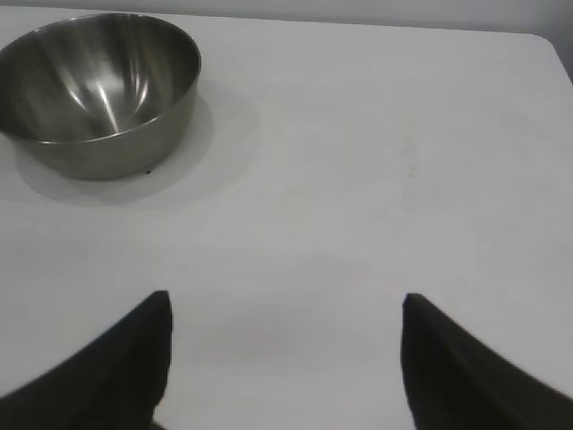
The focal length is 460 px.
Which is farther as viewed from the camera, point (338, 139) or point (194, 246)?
point (338, 139)

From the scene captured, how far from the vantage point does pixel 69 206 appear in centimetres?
41.7

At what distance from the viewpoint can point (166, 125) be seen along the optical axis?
40.0 cm

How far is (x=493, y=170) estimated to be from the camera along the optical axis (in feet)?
1.490

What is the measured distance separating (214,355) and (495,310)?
21.4 cm

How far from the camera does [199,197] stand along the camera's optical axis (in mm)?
426

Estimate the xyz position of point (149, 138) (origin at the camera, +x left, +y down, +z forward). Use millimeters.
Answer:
(119, -57, 394)

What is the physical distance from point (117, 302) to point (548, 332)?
32.4 cm

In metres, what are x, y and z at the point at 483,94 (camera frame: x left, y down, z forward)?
(-0.224, -0.128, 0.536)

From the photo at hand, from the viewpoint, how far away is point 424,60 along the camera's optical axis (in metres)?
0.580

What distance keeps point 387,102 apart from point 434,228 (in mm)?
182

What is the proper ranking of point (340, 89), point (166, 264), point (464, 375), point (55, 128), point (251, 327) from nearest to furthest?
point (464, 375) → point (251, 327) → point (166, 264) → point (55, 128) → point (340, 89)

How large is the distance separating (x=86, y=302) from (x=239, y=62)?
346 mm

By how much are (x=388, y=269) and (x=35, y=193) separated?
32.4 cm

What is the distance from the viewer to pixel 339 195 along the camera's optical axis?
430 millimetres

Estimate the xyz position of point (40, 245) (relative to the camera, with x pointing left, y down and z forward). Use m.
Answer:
(0.208, 0.034, 0.389)

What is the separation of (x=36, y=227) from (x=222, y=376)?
0.705 ft

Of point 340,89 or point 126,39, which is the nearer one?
point 126,39

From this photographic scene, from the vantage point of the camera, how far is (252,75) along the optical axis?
0.554 m

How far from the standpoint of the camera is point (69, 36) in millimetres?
473

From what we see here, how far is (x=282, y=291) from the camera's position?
363 millimetres

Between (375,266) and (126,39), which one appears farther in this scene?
(126,39)

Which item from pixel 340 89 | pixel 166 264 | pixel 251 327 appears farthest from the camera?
pixel 340 89
